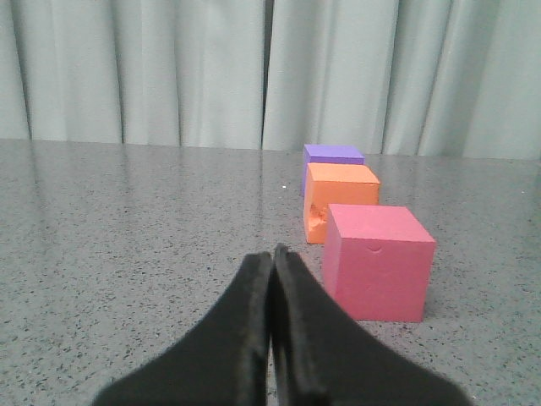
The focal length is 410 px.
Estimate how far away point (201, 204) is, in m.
0.465
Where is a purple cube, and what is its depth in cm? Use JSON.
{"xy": [316, 152], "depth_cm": 46.8}
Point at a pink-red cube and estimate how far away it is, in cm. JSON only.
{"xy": [378, 251], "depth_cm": 26.0}
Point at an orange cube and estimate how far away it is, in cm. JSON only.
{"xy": [342, 183], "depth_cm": 36.2}
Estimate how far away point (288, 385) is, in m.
0.076
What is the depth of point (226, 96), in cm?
70.0
